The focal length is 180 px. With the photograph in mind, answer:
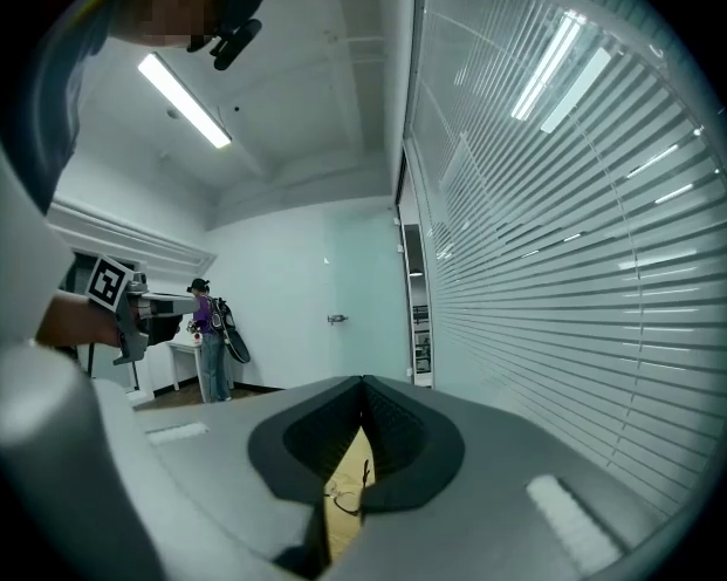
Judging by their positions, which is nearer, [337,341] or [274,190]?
[337,341]

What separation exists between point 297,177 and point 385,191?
1.370 metres

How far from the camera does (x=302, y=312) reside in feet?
6.764

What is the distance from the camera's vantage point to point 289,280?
2.135m

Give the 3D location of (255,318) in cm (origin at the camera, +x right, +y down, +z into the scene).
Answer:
(-142.8, 36.7, 214.0)

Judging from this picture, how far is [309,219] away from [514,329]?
2.378 m

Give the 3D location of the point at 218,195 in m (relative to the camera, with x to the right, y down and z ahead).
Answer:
(-2.747, -1.804, 2.569)

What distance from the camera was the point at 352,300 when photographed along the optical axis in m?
1.980

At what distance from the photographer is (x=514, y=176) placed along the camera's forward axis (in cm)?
29.9

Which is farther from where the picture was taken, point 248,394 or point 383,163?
point 383,163

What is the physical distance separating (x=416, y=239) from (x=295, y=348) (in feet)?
7.065

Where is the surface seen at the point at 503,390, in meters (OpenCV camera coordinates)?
(0.400, 0.286, 0.390)

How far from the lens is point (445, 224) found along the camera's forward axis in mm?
748

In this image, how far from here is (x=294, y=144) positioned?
80.49 inches

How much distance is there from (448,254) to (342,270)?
4.713 ft

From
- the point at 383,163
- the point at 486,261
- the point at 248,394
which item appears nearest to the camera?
the point at 486,261

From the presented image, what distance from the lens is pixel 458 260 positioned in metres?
0.667

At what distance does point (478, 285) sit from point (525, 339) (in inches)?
9.82

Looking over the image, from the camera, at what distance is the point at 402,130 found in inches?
39.92

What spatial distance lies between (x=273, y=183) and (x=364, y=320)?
2533mm

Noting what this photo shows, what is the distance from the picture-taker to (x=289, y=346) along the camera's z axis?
6.671 ft

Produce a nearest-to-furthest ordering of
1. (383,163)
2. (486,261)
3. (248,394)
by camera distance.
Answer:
(486,261) → (248,394) → (383,163)
